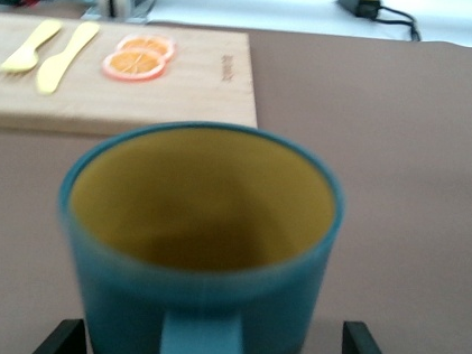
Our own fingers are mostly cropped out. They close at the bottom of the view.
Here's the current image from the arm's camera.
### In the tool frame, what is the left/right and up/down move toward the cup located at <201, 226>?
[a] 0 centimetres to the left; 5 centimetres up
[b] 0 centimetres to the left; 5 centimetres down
a

